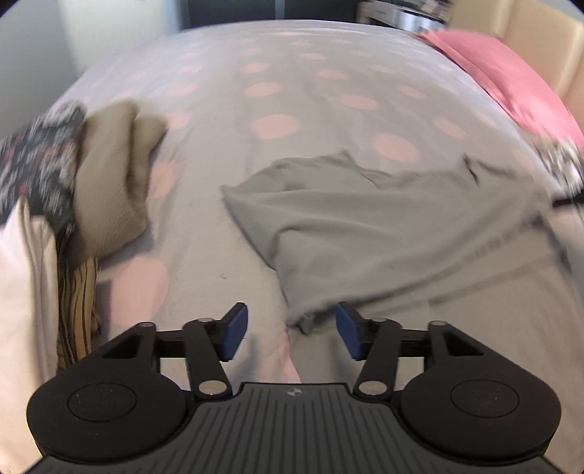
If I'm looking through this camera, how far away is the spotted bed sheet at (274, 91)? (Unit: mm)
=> About 450mm from the camera.
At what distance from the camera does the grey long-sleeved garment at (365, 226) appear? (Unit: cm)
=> Somewhere near 25.4cm.
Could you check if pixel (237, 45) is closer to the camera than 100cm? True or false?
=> True
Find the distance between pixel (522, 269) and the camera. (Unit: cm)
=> I'd say 24.5cm.
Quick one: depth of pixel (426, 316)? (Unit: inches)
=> It's about 8.5in away.
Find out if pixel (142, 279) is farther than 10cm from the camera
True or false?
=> True
